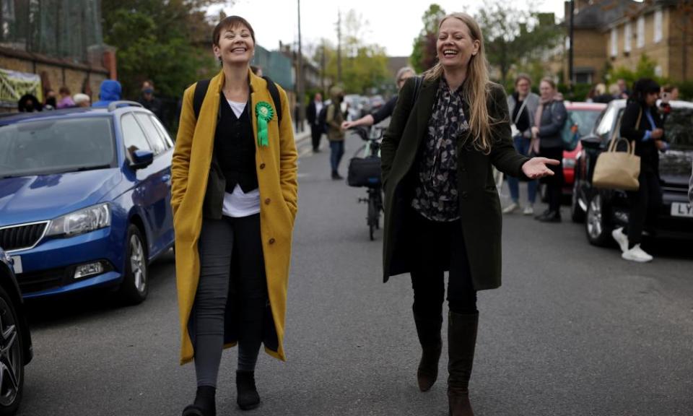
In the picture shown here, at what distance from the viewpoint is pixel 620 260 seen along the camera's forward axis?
9.47 m

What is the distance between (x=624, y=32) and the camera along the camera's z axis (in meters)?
53.9

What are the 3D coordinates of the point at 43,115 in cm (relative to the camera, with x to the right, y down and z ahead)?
(-270, -83, 849)

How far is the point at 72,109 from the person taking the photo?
28.8ft

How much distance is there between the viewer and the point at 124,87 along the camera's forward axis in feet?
92.5

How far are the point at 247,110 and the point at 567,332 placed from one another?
296cm

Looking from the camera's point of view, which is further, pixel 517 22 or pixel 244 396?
pixel 517 22

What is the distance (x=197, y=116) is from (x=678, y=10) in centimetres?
1382

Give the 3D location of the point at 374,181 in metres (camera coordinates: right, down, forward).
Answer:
(0.30, -0.29, 10.39)

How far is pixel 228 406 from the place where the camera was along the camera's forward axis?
15.7ft

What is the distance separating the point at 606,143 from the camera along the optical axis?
10.6 meters

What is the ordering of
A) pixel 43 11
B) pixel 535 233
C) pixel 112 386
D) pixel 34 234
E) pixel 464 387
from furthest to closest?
pixel 43 11 → pixel 535 233 → pixel 34 234 → pixel 112 386 → pixel 464 387

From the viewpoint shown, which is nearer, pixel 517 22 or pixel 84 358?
pixel 84 358

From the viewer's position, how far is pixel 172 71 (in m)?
28.2

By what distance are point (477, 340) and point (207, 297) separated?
2.29 metres

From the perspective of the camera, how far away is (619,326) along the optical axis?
258 inches

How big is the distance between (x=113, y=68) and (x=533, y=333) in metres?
20.6

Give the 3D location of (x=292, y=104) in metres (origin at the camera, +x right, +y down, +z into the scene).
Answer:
(-3.78, -7.29, 67.00)

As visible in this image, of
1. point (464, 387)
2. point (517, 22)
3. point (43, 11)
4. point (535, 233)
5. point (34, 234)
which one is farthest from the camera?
point (517, 22)

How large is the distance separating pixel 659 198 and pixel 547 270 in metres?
1.48

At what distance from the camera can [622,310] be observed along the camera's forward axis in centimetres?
708

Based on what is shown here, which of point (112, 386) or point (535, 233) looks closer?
point (112, 386)

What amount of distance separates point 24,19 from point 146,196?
12913 millimetres
